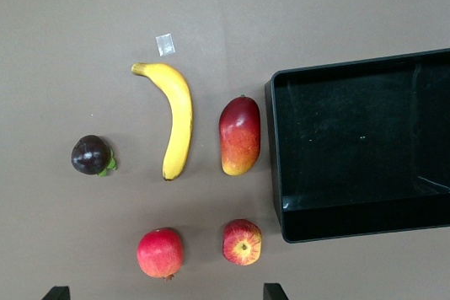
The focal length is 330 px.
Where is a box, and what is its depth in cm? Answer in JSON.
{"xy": [364, 131], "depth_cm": 52.5}
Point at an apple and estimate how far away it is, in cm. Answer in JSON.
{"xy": [242, 236], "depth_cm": 51.1}
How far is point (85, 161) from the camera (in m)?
0.498
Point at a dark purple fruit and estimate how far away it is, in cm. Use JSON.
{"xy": [92, 156], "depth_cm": 49.9}
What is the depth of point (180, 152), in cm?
51.2
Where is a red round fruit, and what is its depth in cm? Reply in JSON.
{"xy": [159, 251], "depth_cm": 51.7}
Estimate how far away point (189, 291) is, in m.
0.602
